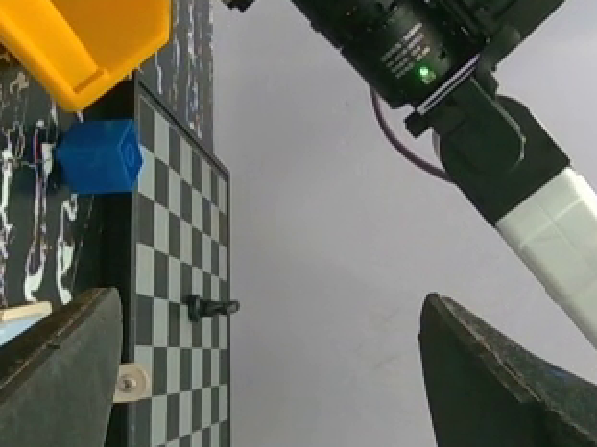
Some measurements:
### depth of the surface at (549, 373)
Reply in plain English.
As far as I can tell, the surface at (549, 373) is 4.0 inches from the camera.

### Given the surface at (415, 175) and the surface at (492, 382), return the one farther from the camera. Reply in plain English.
As for the surface at (415, 175) and the surface at (492, 382), the farther away is the surface at (415, 175).

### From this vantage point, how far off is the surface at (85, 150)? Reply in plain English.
The surface at (85, 150) is at a depth of 17.1 inches.

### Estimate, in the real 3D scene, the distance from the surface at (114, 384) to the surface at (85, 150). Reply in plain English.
The Euclidean distance from the surface at (114, 384) to the surface at (85, 150) measures 12.3 inches.

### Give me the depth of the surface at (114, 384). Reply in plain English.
The depth of the surface at (114, 384) is 5.7 inches.

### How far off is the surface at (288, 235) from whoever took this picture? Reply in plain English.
In camera coordinates, the surface at (288, 235) has a depth of 33.9 inches.

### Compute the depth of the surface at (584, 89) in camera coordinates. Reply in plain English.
The surface at (584, 89) appears at a camera distance of 33.2 inches.

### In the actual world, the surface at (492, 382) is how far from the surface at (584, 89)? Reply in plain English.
The surface at (492, 382) and the surface at (584, 89) are 32.1 inches apart.

